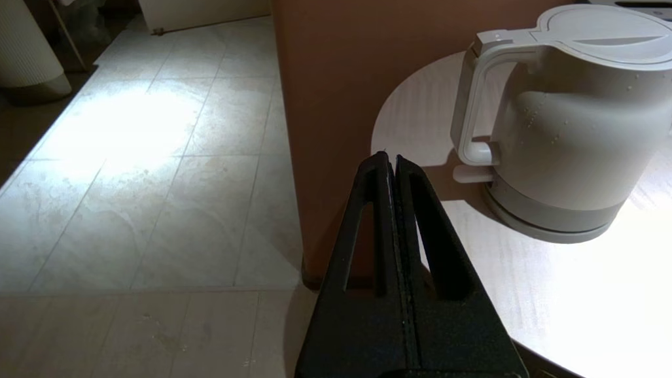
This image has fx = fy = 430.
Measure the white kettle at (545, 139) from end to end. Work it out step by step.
True size ≈ 21.5 cm
Opposite edges: (507, 223), (606, 6)
Size in the image = √((606 − 507)² + (223 − 6)²) = 239 px
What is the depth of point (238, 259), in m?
1.30
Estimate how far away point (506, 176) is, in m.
0.41
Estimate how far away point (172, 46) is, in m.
2.25
